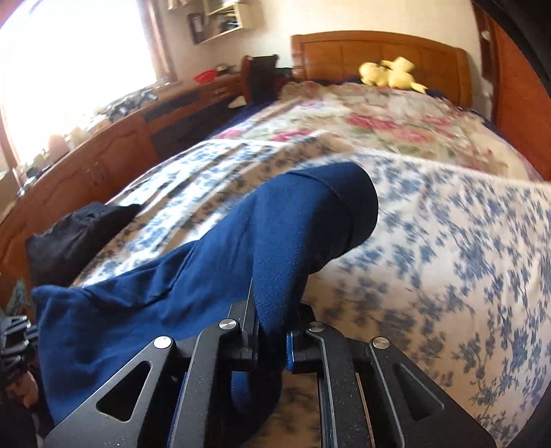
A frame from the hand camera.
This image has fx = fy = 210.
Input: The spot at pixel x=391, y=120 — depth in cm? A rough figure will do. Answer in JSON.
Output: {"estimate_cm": 71}
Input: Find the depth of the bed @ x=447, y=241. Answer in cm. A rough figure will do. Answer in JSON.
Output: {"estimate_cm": 25}
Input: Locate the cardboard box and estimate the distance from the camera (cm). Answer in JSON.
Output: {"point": null, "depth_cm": null}
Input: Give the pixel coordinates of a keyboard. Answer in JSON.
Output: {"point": null}
